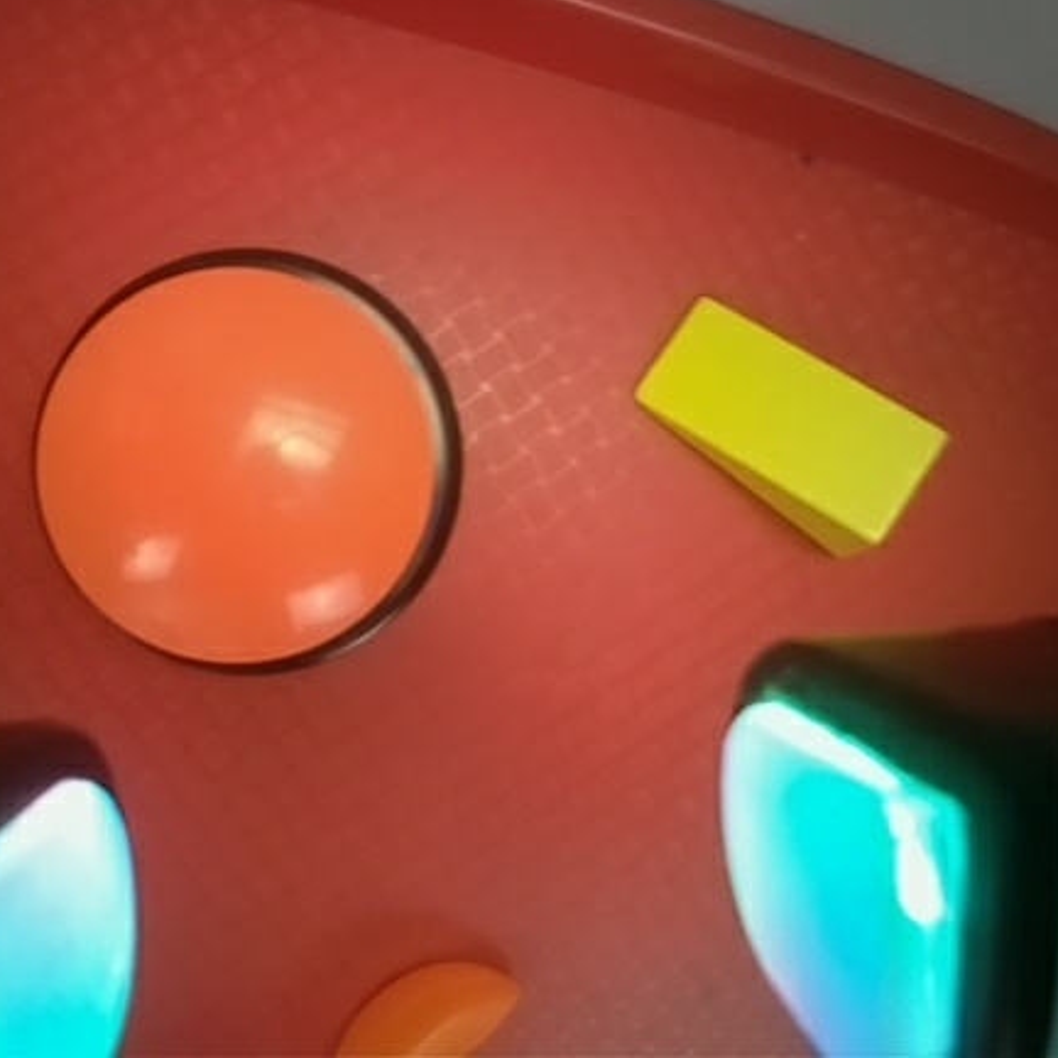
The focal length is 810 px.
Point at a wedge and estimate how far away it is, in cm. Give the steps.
Pixel: (797, 420)
Edge pixels: (666, 345), (907, 505)
Apparent span = √((907 - 666)² + (505 - 345)²) = 289 px
True span ≈ 6.3 cm
Distance = focal length · true span / apparent span = 810 · 6.3 / 289 = 17.7 cm
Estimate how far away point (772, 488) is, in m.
0.179
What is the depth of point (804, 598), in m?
0.194
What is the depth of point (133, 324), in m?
0.145
